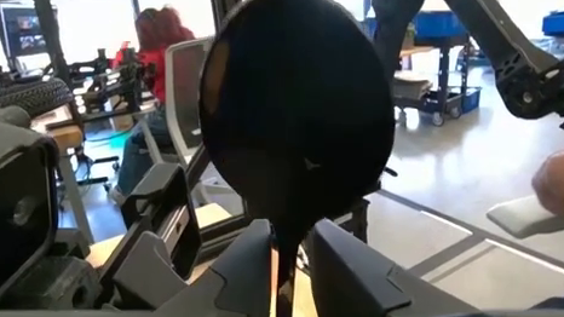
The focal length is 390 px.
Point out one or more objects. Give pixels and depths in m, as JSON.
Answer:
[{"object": "bowl", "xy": [298, 108], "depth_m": 0.081}]

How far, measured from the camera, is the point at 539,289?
5.462ft

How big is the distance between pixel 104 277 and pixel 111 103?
5.667 feet

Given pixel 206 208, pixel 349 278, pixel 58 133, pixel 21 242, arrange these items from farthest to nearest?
pixel 58 133 > pixel 206 208 > pixel 21 242 > pixel 349 278

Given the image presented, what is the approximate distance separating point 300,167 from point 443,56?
3.793 meters

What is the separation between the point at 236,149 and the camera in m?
0.086

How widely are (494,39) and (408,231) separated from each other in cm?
175.7

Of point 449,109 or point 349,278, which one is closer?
point 349,278

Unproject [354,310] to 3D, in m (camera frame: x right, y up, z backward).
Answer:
(0.013, -0.027, -0.071)

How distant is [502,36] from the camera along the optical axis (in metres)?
0.518

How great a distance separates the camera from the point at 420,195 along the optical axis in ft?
8.278

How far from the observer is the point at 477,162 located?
290.0 centimetres

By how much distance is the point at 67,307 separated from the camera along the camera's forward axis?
12.7cm

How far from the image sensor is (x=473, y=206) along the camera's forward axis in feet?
7.671

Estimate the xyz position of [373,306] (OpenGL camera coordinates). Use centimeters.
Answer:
(1.4, -2.4, -6.3)

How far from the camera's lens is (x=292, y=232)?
93 mm

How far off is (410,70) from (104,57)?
2839 millimetres

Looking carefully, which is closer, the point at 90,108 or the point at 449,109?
the point at 90,108
